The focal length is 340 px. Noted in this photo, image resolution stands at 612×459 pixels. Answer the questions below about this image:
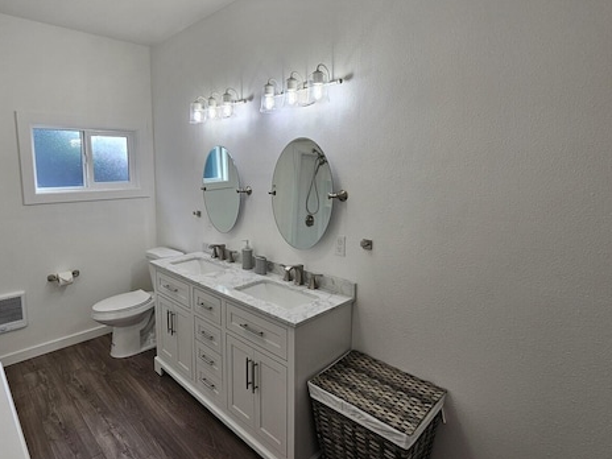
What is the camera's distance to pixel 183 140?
2.85 meters

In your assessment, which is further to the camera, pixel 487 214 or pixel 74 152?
pixel 74 152

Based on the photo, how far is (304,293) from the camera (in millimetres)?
1995

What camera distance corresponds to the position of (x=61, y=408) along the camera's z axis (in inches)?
85.4

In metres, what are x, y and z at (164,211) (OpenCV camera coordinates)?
(-1.42, -0.19, 3.24)

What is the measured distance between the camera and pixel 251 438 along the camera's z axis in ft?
6.22

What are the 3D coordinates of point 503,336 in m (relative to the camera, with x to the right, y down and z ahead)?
(0.77, 0.41, 1.46)

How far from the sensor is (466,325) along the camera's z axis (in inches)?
60.8

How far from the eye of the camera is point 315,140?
193cm

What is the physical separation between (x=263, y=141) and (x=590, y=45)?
164 centimetres

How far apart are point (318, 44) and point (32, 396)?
296cm

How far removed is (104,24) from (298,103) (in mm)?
1954

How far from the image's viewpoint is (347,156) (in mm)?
1809

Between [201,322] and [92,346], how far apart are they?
5.04 ft

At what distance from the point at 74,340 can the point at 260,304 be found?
2.24 meters

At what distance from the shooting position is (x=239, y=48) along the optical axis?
2.25m

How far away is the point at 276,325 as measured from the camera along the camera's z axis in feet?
5.42

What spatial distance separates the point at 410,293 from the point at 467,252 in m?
0.33

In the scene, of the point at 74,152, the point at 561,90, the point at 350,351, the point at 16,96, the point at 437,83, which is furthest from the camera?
the point at 74,152

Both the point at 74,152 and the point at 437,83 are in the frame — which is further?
the point at 74,152

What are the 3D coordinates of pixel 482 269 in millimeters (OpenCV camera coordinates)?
(710, 154, 1473)

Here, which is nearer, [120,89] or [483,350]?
[483,350]

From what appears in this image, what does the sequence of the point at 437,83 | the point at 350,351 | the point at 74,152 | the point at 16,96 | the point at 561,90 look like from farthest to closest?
the point at 74,152
the point at 16,96
the point at 350,351
the point at 437,83
the point at 561,90
